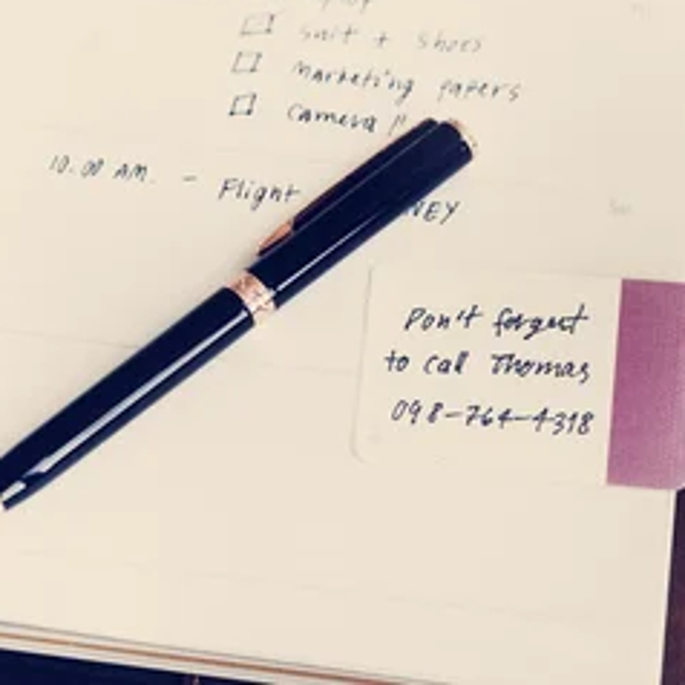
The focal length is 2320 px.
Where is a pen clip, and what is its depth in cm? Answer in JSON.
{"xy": [343, 185], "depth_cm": 45.3}
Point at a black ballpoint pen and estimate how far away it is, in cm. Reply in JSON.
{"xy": [217, 318], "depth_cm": 44.4}
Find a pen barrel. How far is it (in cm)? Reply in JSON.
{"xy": [119, 395], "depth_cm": 44.1}
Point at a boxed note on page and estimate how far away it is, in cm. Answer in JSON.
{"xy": [531, 375], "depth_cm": 44.8}
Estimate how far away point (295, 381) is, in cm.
44.9
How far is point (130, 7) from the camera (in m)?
0.467
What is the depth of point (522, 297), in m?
0.450
